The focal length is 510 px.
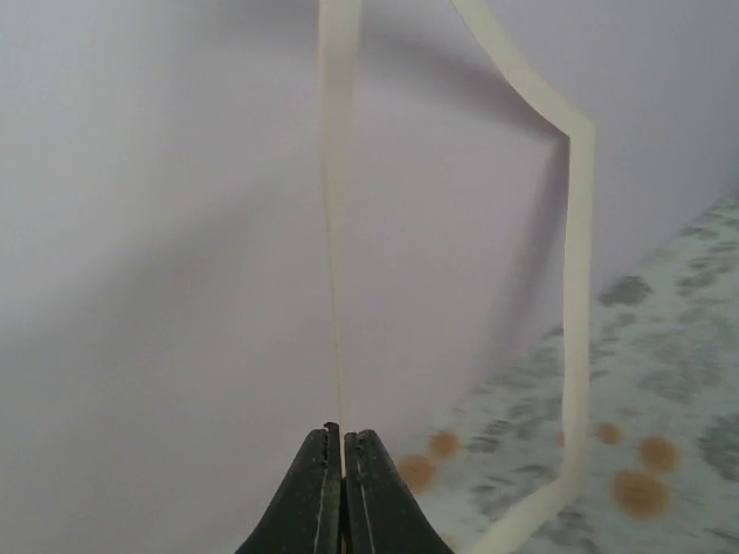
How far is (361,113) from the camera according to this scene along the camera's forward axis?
29.9cm

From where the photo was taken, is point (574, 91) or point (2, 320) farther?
point (574, 91)

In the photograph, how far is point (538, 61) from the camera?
0.357 meters

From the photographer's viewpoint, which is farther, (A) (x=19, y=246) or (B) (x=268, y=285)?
(B) (x=268, y=285)

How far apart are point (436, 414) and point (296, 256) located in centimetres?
26.1

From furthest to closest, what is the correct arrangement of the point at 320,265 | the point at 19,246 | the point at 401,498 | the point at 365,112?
the point at 320,265 > the point at 365,112 > the point at 19,246 > the point at 401,498

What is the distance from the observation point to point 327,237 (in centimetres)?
32.8

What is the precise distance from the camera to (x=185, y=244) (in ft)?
0.902

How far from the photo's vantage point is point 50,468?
295 millimetres

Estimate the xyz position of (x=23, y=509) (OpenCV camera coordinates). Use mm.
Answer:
(-215, 145, 298)

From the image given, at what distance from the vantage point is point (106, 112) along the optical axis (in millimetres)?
223

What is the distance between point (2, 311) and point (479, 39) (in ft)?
1.027

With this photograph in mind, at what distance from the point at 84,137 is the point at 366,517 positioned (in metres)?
0.227

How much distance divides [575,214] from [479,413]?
0.207m

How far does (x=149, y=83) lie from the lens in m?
0.227

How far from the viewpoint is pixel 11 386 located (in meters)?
0.257

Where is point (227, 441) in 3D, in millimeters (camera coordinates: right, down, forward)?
(-105, 121, 367)

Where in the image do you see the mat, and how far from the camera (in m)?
(700, 369), 0.476 m
